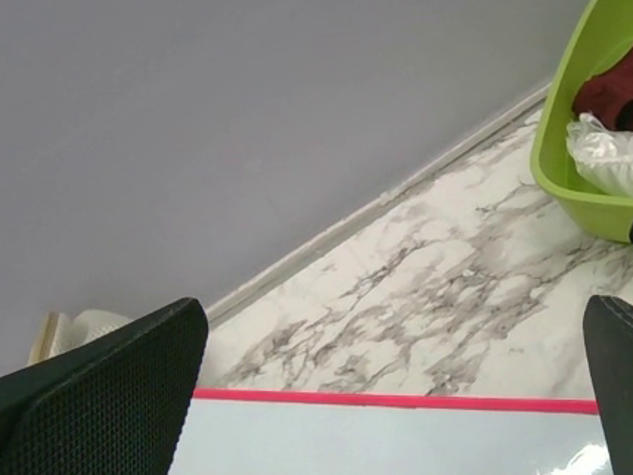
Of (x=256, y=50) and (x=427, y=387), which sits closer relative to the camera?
(x=427, y=387)

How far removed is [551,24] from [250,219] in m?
0.404

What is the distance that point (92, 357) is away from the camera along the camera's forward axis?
0.361 ft

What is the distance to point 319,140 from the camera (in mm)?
681

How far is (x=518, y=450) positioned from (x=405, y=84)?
1.557 ft

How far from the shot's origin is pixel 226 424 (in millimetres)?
374

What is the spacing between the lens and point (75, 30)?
565 mm

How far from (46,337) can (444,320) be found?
344 millimetres

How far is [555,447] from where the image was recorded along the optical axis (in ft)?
0.905

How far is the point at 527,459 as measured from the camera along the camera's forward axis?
28.1 centimetres

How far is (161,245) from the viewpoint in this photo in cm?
68.8

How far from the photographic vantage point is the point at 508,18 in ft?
2.219

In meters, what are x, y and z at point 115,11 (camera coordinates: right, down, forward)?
(-0.164, -0.190, 0.567)

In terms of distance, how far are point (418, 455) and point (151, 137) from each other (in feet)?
1.399

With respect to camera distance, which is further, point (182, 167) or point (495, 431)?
point (182, 167)

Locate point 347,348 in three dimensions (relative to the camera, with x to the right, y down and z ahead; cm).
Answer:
(3.1, 10.2, 59.5)

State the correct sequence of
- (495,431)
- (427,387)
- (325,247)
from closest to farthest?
(495,431), (427,387), (325,247)

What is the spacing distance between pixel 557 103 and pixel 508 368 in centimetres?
24.9

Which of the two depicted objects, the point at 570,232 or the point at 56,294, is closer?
the point at 570,232

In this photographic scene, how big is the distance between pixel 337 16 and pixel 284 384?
35.3 centimetres

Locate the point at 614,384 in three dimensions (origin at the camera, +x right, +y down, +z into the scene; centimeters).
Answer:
(6.0, 3.0, 12.2)

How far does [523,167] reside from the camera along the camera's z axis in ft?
2.118

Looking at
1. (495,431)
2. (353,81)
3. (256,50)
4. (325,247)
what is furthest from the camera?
(325,247)
